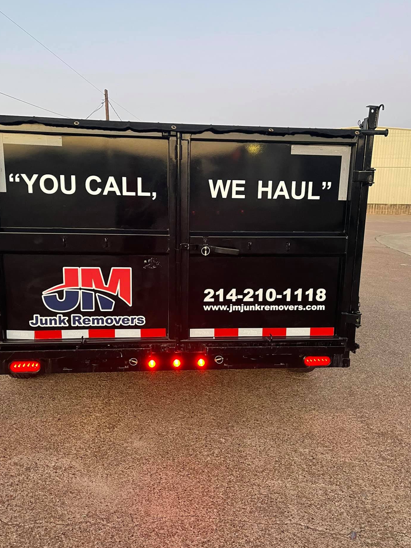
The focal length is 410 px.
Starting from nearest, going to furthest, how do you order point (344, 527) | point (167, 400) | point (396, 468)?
1. point (344, 527)
2. point (396, 468)
3. point (167, 400)

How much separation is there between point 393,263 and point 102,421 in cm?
1290

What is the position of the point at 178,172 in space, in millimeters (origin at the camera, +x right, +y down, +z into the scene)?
(-224, -836, 3370)

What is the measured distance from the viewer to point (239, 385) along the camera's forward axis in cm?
466

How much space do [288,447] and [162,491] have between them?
1191mm

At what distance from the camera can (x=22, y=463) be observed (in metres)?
3.16

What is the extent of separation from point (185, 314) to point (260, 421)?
1.31m

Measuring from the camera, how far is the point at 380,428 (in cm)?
388

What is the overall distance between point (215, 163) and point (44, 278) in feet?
5.68

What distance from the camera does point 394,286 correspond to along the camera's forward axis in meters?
10.5

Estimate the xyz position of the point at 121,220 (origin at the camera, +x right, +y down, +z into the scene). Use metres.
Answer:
(-0.70, -0.45, 3.38)

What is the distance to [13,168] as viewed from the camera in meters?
3.21

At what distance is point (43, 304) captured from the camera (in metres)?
3.44

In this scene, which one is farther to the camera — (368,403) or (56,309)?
(368,403)

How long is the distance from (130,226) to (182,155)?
0.73 meters

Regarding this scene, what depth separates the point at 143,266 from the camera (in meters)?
3.48

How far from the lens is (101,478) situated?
302 centimetres

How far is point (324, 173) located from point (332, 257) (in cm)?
74

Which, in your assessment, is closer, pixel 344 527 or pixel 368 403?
pixel 344 527

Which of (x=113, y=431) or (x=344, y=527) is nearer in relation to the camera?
(x=344, y=527)

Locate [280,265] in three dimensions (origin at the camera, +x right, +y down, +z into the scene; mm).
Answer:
(661, -77, 3615)

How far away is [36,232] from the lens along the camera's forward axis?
10.9 feet

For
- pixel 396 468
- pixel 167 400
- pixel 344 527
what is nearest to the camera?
pixel 344 527
